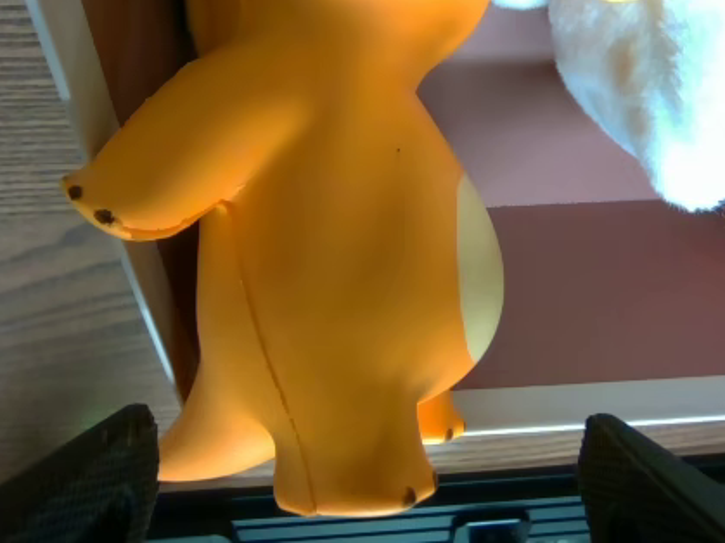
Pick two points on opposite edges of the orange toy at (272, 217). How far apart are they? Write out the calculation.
True size ~ 6.7 cm
Edge pixels: (87, 217), (488, 217)
Size in pixels = 488 - 87 = 401 px
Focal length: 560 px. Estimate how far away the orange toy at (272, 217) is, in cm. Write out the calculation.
Depth = focal length * true size / size in pixels = 560 * 6.7 / 401 = 9.4 cm
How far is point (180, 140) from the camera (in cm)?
8.4
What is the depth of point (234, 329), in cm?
9.1
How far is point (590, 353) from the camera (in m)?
0.157
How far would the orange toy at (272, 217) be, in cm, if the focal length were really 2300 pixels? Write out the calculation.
Depth = focal length * true size / size in pixels = 2300 * 6.7 / 401 = 38.4 cm
